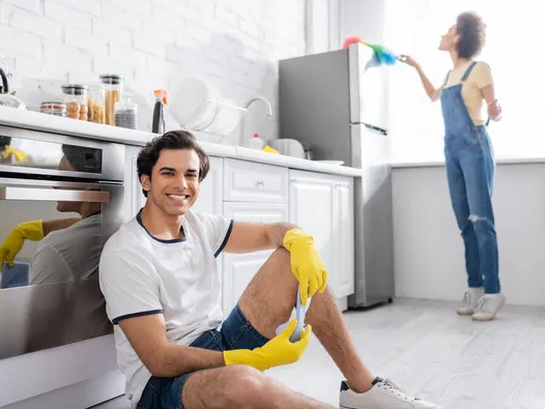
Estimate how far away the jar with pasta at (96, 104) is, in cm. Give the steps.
Edges: (96, 84), (96, 123)
Actual span ≈ 14.7 cm
Span in the image = 123 - 84 = 39 px
Focal length ≈ 570 px
Depth = focal length × actual span / span in the image = 570 × 14.7 / 39 = 214.8 cm
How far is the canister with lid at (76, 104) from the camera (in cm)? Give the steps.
Edges: (74, 84), (74, 118)
Actual span ≈ 13.0 cm
Span in the image = 118 - 84 = 34 px
Depth = focal length × actual span / span in the image = 570 × 13.0 / 34 = 217.9 cm
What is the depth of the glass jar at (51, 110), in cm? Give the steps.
Edges: (39, 107), (66, 110)
Actual span ≈ 8.9 cm
Span in the image = √((66 - 39)² + (110 - 107)²) = 27 px
Depth = focal length × actual span / span in the image = 570 × 8.9 / 27 = 187.9 cm
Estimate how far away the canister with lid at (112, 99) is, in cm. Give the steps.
Edges: (110, 74), (110, 125)
Actual span ≈ 20.9 cm
Span in the image = 125 - 74 = 51 px
Depth = focal length × actual span / span in the image = 570 × 20.9 / 51 = 233.6 cm
